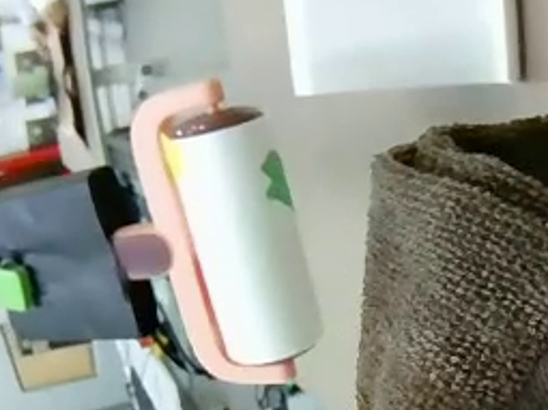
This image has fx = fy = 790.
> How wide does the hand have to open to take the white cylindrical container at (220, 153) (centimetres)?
about 4.5 centimetres
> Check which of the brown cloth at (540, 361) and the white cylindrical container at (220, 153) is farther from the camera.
the white cylindrical container
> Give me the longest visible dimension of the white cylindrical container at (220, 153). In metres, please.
about 0.114 metres
